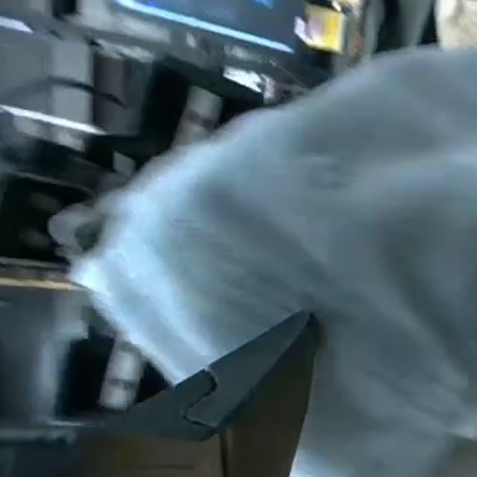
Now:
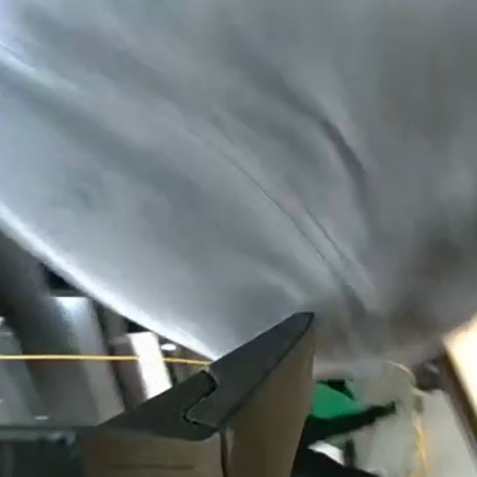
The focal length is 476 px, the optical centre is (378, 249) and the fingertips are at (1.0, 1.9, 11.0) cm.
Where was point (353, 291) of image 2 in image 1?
[451, 433]
